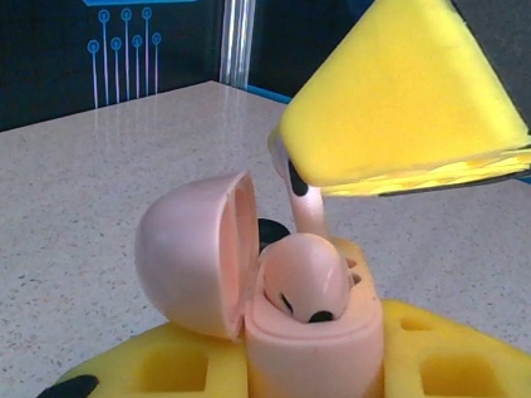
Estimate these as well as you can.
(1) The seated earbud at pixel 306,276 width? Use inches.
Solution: 0.5 inches
